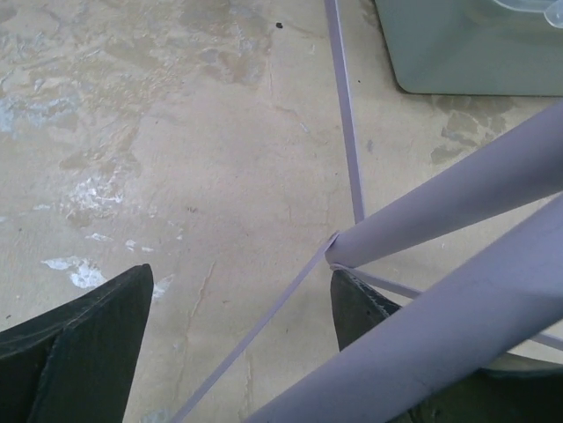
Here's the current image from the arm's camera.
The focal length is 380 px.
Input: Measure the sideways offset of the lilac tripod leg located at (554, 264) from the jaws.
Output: Right by 0.05 m.
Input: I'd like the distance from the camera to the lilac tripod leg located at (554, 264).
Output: 0.05 m.
